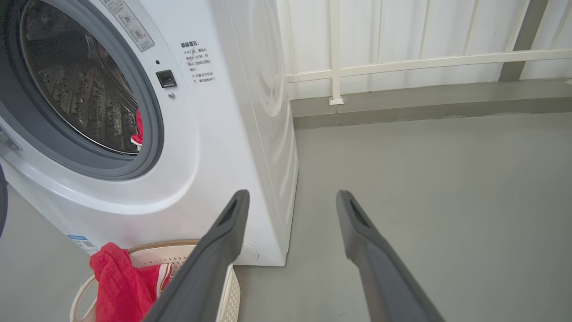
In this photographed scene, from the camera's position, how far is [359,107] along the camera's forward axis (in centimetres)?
104.7

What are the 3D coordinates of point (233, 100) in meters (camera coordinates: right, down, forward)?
(-0.063, -0.098, 0.270)

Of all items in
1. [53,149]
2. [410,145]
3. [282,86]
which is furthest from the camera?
[410,145]

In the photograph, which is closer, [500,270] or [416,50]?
[500,270]

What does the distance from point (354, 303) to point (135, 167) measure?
49.1cm

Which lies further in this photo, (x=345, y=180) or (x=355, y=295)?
(x=345, y=180)

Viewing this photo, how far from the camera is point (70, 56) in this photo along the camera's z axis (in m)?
0.52

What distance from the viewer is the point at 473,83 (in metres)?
1.04

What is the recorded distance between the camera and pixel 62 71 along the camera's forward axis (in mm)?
502

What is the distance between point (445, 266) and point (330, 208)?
0.30m

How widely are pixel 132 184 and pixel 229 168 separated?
8.59 inches

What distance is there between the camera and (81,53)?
547 millimetres

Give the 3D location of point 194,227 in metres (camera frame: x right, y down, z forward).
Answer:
(-0.184, 0.099, 0.448)

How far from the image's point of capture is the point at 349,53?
1022mm

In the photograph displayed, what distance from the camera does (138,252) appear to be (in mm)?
474

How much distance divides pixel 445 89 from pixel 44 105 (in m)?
1.44

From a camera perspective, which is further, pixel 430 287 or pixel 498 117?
pixel 498 117

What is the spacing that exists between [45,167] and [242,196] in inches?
21.79

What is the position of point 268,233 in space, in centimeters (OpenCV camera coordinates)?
(-3.1, 10.7, 43.2)

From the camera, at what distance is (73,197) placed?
442 millimetres

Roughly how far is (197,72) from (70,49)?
54.1cm

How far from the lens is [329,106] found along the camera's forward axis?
110.2cm

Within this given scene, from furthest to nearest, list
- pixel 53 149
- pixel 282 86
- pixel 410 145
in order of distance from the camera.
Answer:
pixel 410 145 → pixel 282 86 → pixel 53 149
